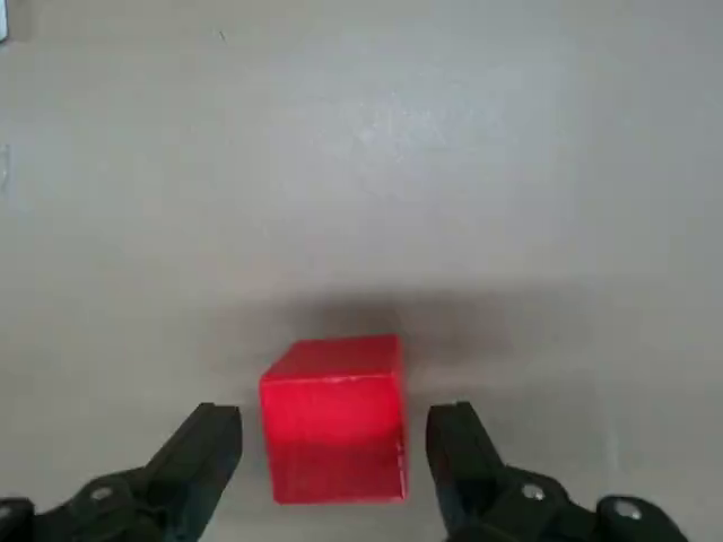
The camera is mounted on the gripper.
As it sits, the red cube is 59 mm tall.
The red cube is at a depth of 138 mm.
